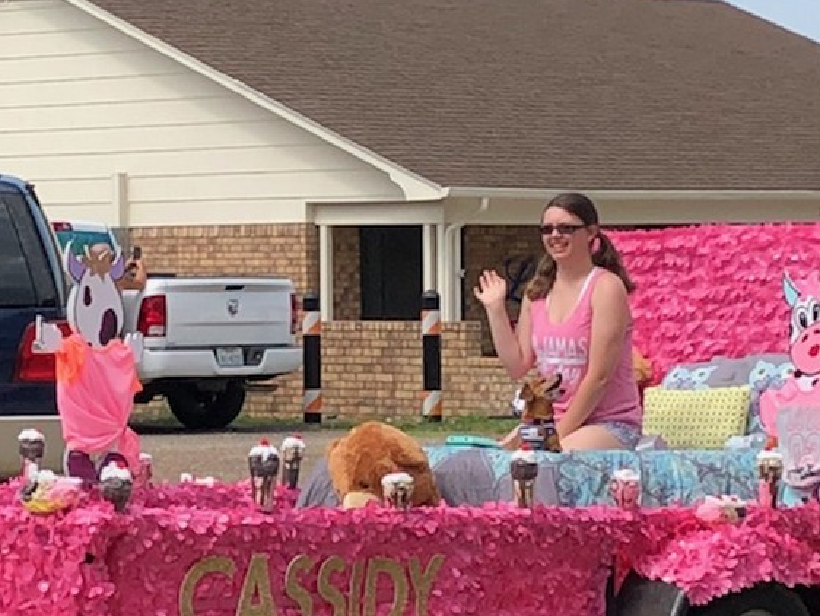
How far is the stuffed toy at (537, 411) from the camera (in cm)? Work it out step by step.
Opposite edges: (539, 372), (536, 449)
Real size ≈ 26.3 cm
Size in pixels = sqrt((539 - 536)^2 + (449 - 372)^2) = 77 px
Focal length ≈ 2630 px
Distance from the camera = focal length * real size / size in pixels = 2630 * 26.3 / 77 = 898.3 cm
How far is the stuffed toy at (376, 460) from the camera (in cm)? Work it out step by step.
Opposite edges: (326, 465), (429, 465)
Real size ≈ 31.5 cm
Size in pixels = 429 - 326 = 103 px
Distance from the camera = focal length * real size / size in pixels = 2630 * 31.5 / 103 = 804.3 cm
